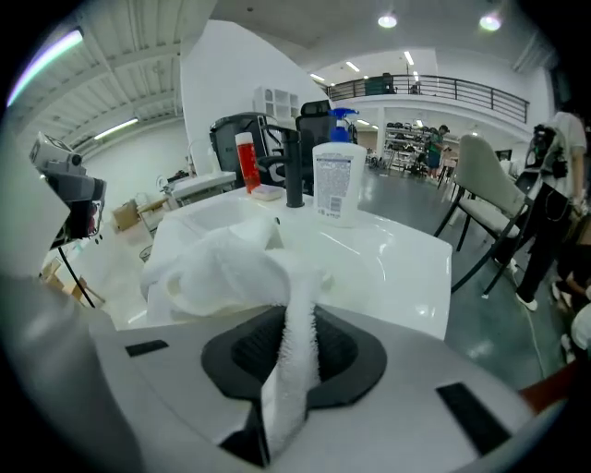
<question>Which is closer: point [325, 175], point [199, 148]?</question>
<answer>Point [325, 175]</answer>
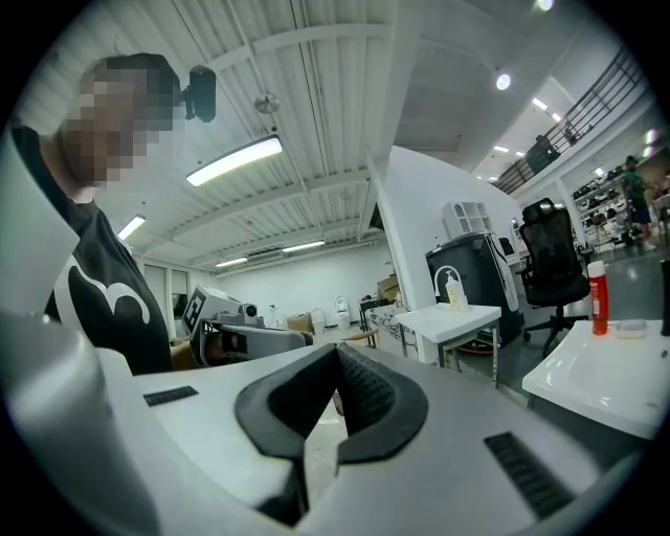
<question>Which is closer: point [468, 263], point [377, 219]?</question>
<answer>Point [468, 263]</answer>
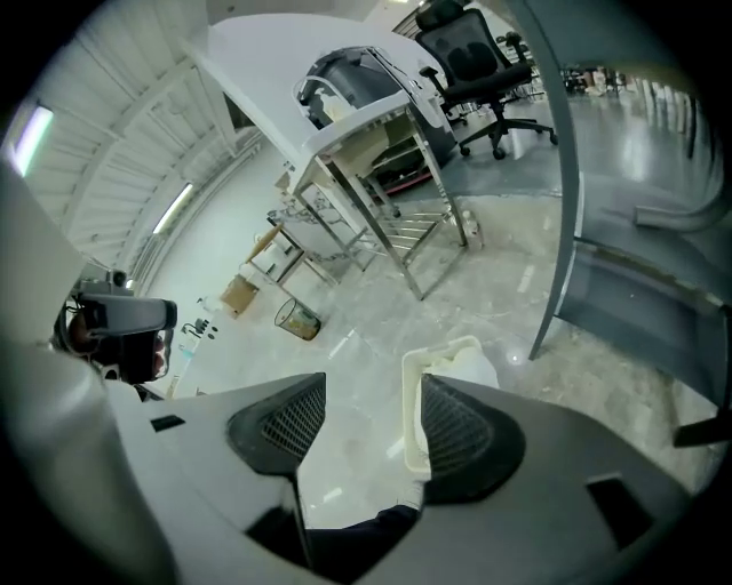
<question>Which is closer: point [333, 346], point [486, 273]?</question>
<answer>Point [486, 273]</answer>
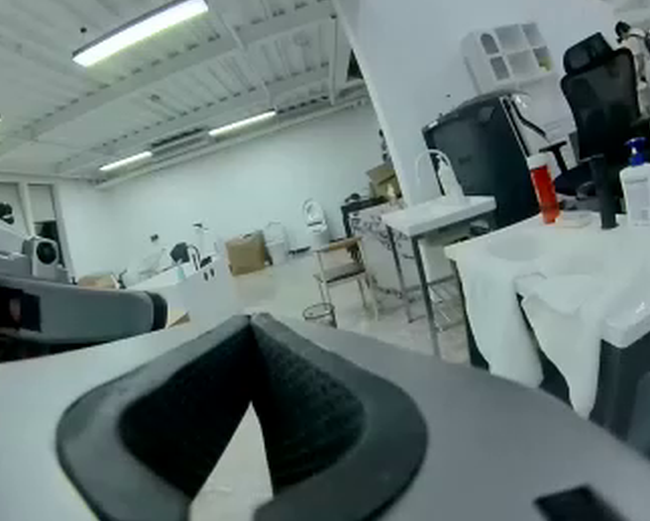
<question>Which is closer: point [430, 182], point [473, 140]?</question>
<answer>Point [473, 140]</answer>
